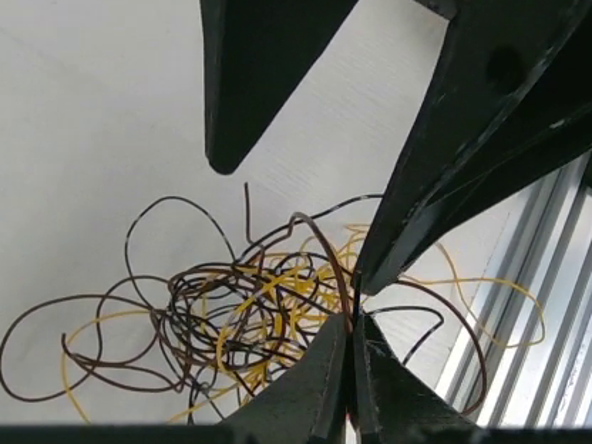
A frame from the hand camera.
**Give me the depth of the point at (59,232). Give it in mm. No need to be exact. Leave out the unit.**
375

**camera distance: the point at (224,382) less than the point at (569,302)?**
yes

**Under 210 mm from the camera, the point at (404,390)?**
yes

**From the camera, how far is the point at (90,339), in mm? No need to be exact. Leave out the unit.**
362

